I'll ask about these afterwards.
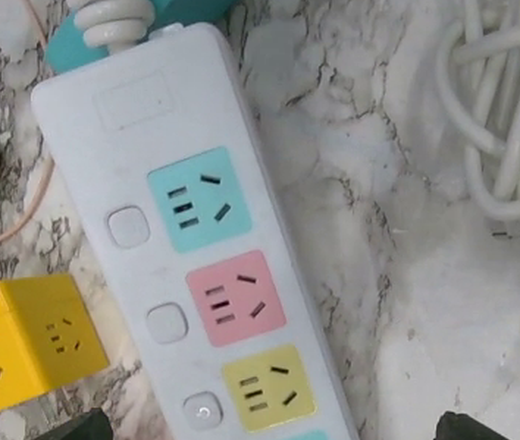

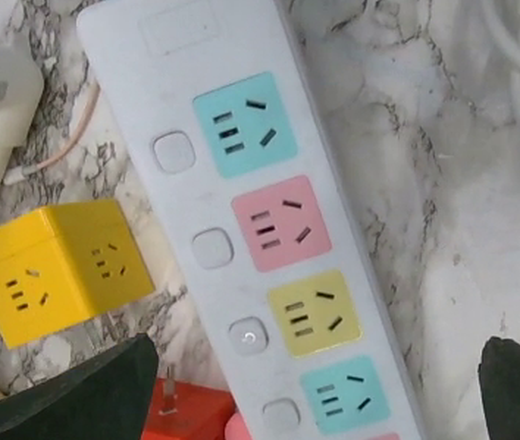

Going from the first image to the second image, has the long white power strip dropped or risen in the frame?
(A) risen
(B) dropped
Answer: (A) risen
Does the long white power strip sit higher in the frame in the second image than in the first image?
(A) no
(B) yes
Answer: (B) yes
